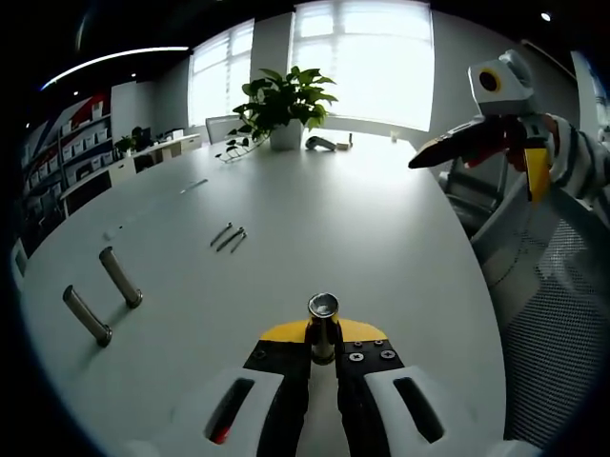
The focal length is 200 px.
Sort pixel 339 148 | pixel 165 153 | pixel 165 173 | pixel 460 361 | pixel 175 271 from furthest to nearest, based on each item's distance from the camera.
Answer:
1. pixel 165 153
2. pixel 339 148
3. pixel 165 173
4. pixel 175 271
5. pixel 460 361

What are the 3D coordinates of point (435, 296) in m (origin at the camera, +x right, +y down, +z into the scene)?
(0.115, 0.064, 0.174)

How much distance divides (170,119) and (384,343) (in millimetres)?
5110

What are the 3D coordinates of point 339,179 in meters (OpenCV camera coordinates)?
(0.044, -0.121, 0.446)

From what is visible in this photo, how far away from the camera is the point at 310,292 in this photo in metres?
0.178

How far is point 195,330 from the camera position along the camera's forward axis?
5.14 inches

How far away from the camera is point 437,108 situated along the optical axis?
1.645 meters

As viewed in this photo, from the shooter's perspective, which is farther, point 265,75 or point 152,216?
point 265,75

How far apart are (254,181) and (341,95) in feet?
7.283

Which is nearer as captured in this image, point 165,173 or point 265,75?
point 165,173

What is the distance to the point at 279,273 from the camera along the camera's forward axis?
196 mm

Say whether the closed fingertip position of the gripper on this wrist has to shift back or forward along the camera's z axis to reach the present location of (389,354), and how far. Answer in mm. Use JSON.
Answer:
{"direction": "back", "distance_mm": 47}

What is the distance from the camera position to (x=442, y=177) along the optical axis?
1052 millimetres

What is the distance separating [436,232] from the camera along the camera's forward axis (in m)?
0.276

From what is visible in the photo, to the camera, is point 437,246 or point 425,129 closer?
point 437,246

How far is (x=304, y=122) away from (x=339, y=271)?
2.000 feet

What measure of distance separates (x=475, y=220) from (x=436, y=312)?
1303 mm

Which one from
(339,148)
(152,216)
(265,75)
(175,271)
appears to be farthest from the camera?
(265,75)

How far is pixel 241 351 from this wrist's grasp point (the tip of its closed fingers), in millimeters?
69

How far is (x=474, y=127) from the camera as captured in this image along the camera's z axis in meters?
0.164

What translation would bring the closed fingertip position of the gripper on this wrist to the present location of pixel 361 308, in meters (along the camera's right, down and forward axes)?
(0.032, 0.007, 0.049)

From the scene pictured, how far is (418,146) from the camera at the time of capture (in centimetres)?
195.1

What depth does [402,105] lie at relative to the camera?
1.816 metres

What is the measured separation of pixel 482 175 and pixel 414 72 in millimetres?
1440

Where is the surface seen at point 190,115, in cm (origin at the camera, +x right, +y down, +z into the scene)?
(-252.5, -227.9, 283.1)

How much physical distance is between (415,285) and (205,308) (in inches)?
8.03

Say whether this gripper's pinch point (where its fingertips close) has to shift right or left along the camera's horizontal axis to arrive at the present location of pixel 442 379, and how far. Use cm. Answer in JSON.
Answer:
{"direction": "right", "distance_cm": 8.9}
